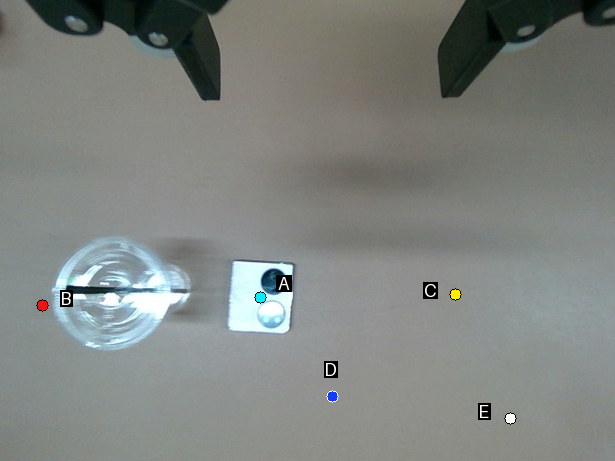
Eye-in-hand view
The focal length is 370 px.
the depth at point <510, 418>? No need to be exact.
46 cm
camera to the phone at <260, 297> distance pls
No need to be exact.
46 cm
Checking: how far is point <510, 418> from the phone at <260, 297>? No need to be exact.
35 cm
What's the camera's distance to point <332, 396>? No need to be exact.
46 cm
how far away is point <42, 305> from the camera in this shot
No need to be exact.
46 cm
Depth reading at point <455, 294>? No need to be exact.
48 cm
